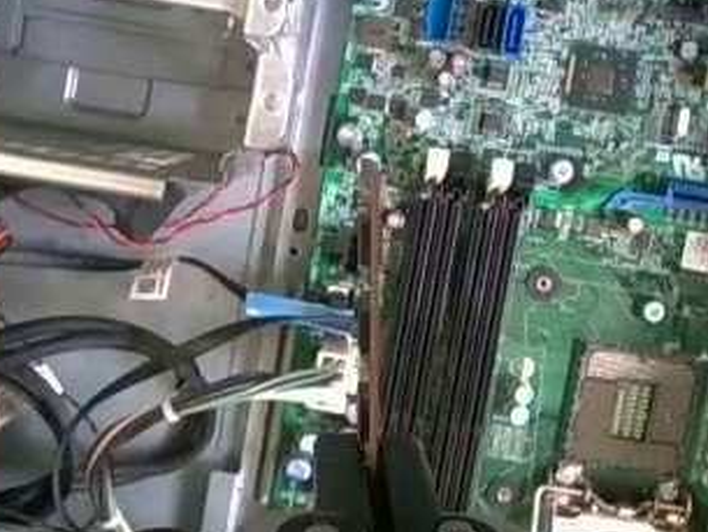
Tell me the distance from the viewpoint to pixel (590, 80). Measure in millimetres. about 307 millimetres
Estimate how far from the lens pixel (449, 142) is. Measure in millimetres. about 309 millimetres
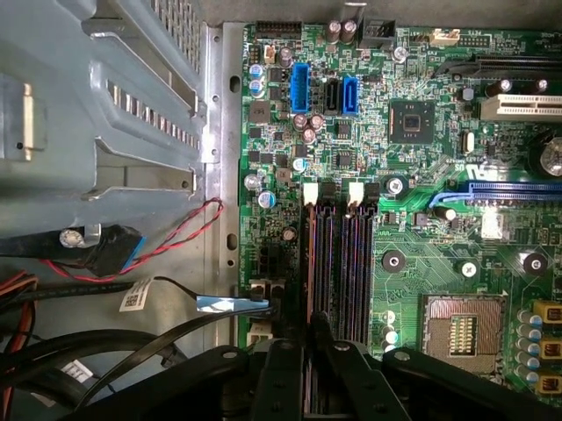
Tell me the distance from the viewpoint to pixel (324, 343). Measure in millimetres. about 127 millimetres
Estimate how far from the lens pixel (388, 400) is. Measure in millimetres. about 80 millimetres
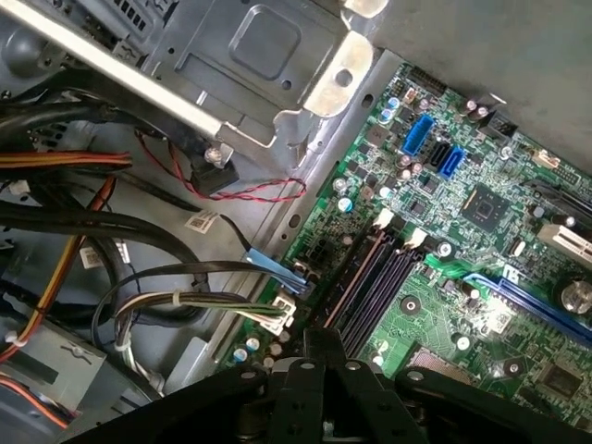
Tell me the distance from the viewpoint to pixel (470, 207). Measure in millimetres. about 212 millimetres
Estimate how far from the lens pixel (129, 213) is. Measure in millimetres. about 225 millimetres
